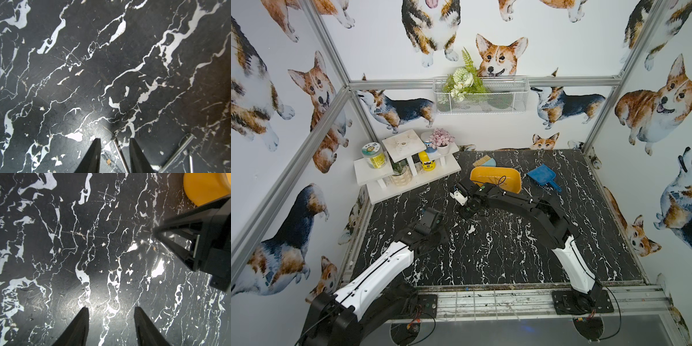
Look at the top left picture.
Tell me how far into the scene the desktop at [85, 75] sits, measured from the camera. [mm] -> 121 mm
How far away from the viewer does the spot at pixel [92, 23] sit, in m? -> 0.119 m
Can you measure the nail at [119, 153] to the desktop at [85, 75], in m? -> 0.098 m
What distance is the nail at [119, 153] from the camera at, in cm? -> 11.6 cm
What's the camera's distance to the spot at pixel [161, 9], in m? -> 0.109 m
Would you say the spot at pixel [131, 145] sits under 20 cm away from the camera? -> yep
